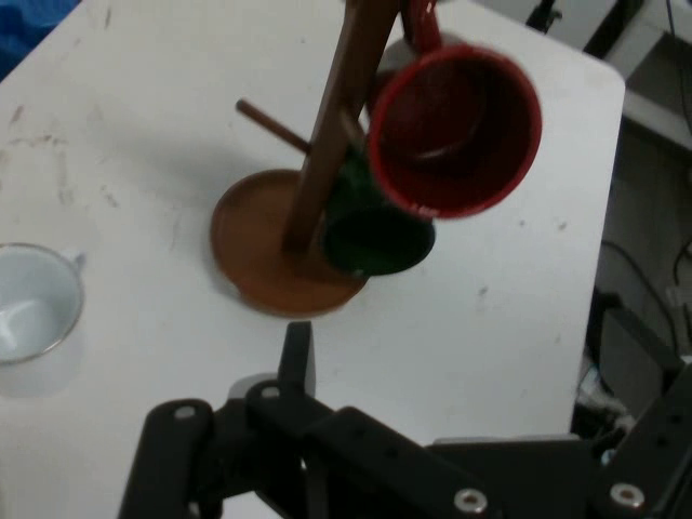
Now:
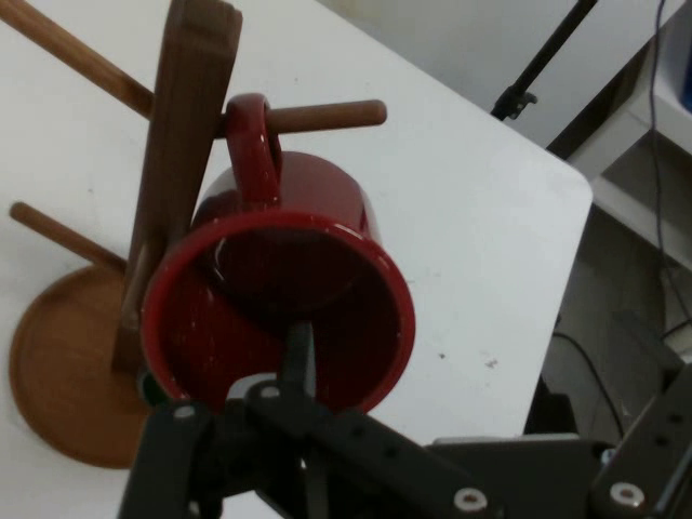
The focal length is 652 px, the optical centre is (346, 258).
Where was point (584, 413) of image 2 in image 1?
[634, 307]
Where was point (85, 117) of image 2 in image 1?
[211, 66]
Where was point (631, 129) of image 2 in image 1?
[647, 36]
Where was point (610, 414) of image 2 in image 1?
[658, 306]
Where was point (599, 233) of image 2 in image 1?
[628, 146]
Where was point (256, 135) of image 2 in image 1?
[426, 4]
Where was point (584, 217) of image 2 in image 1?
[622, 106]
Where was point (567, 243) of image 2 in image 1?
[610, 128]
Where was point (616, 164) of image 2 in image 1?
[638, 73]
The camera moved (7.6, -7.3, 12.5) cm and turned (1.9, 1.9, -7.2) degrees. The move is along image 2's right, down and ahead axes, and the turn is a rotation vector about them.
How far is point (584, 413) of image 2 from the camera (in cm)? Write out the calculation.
In image 1: (634, 307)
Lens distortion: small
Without the rotation = (634, 307) rotated by (-1.9, -1.9, 7.2) degrees = (600, 362)
Disparity in y = 362 - 413 = -51 px
Pixels from centre = 362 - 258 = 104 px
Depth = (focal length * move down - pixels from centre * move ahead) / disparity = (652 * (-7.3) - 104 * 12.5) / (-51) = (-4759.6 - 1300) / (-51) = -6059.6 / (-51) = 118.8 cm
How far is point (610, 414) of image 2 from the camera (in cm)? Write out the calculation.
In image 1: (658, 306)
Lens distortion: small
Without the rotation = (658, 306) rotated by (-1.9, -1.9, 7.2) degrees = (623, 364)
Disparity in y = 364 - 414 = -50 px
Pixels from centre = 364 - 258 = 106 px
Depth = (focal length * move down - pixels from centre * move ahead) / disparity = (652 * (-7.3) - 106 * 12.5) / (-50) = (-4759.6 - 1325) / (-50) = -6084.6 / (-50) = 121.7 cm
